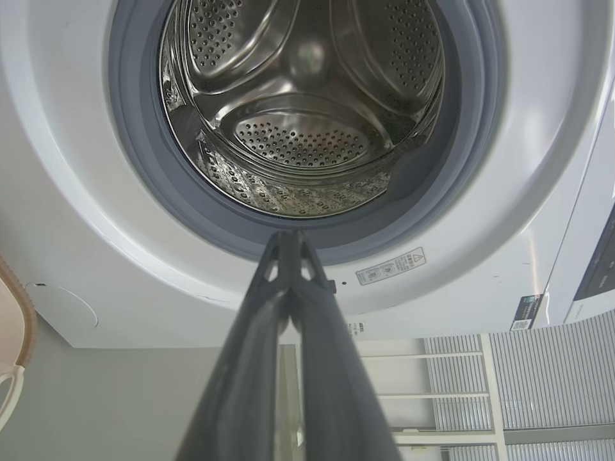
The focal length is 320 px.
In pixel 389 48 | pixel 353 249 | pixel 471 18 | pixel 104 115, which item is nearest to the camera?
pixel 471 18

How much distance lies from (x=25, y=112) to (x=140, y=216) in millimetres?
147

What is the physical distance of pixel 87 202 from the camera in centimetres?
34.0

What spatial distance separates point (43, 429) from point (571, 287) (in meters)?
0.788

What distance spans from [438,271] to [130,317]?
427 mm

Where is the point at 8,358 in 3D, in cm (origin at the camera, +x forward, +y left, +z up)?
(33.2, 33.8, -14.5)

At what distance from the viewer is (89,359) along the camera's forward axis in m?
0.588

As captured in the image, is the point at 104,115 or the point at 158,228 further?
the point at 158,228

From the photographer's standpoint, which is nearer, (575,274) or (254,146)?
(575,274)

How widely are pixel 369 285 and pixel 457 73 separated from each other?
0.826 feet

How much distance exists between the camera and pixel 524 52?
24.0 centimetres

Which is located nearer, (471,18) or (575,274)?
(471,18)

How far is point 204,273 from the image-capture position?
0.409m

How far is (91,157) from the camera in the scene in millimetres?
316

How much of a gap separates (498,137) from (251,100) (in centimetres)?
50.8

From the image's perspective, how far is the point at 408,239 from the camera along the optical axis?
1.174 feet

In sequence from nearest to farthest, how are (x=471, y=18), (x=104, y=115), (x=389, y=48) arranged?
1. (x=471, y=18)
2. (x=104, y=115)
3. (x=389, y=48)

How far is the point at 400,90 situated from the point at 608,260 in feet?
1.450

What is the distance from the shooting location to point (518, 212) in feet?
1.035

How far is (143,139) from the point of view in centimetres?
30.5

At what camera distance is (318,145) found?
0.715m

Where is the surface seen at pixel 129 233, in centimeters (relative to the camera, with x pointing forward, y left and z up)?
(37.3, 21.7, -0.4)

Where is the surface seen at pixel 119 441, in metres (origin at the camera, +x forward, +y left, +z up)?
(0.634, 0.392, -0.442)
